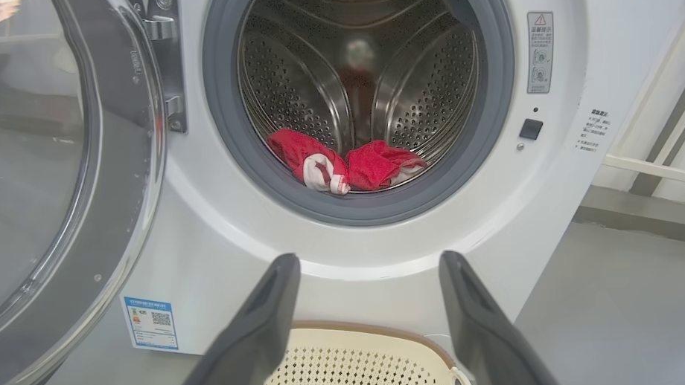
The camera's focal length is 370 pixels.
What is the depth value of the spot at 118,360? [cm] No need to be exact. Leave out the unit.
60
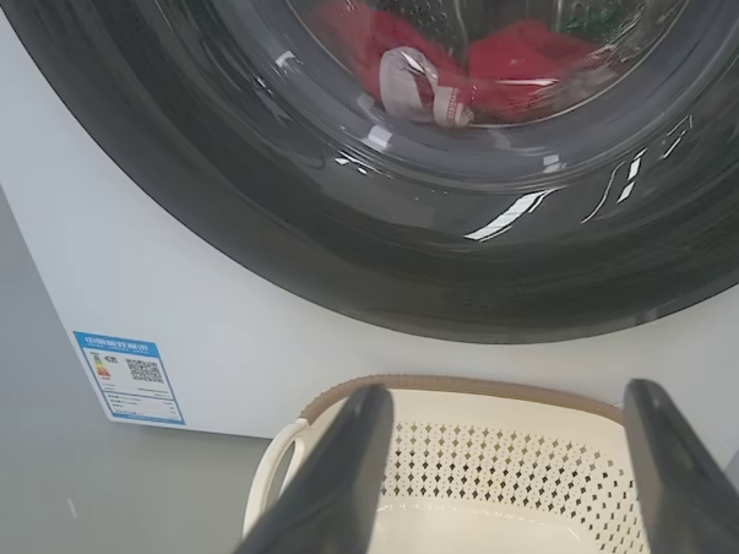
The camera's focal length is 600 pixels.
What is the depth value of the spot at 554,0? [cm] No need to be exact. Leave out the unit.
41
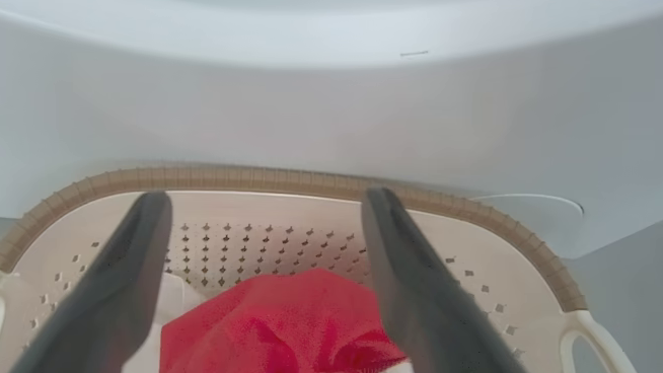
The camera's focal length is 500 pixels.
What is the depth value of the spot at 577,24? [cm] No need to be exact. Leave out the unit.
19
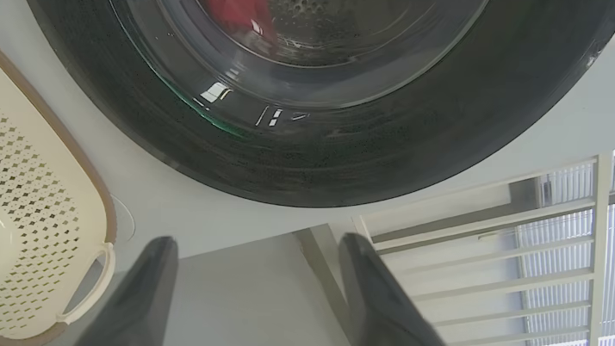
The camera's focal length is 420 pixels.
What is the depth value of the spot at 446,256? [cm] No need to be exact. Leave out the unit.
182
